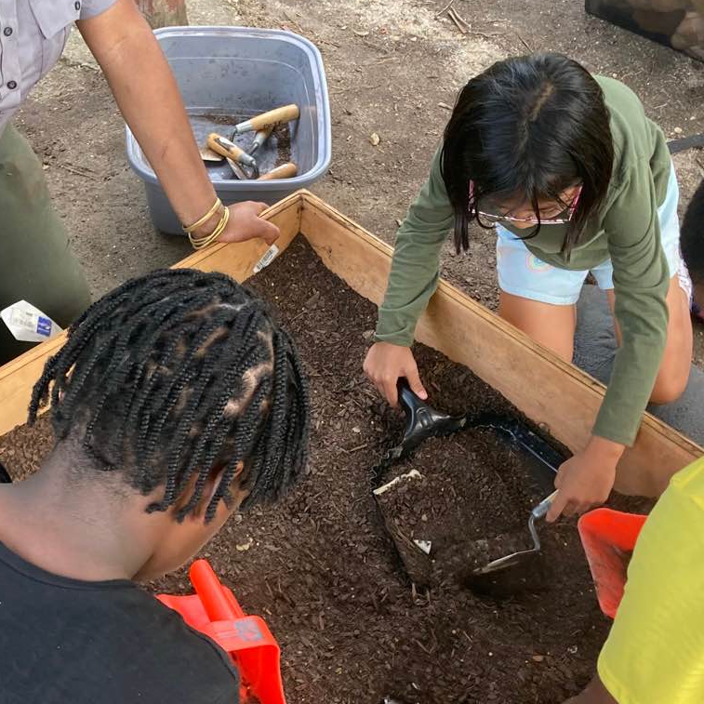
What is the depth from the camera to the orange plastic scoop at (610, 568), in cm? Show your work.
Edge pixels: (640, 514), (608, 617)
Real size across the line of sight: about 18.0 cm
Size in pixels = sqrt((640 - 608)^2 + (617 - 514)^2) = 108 px
Focal length: about 1230 px
Depth = focal length * real size / size in pixels = 1230 * 18.0 / 108 = 205.0 cm
